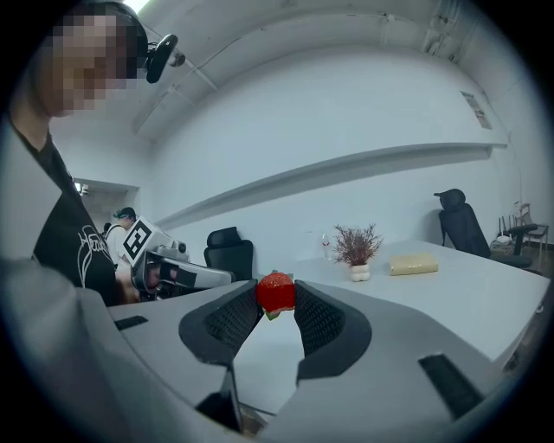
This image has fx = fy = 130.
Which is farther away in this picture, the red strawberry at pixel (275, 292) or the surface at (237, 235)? the surface at (237, 235)
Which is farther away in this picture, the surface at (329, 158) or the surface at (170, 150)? the surface at (170, 150)
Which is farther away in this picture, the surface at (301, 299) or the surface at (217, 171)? the surface at (217, 171)
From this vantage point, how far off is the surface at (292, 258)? about 110 centimetres
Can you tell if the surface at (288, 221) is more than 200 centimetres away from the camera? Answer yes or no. no
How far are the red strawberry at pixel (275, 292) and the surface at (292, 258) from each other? about 104 centimetres
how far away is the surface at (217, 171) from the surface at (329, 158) about 100 centimetres
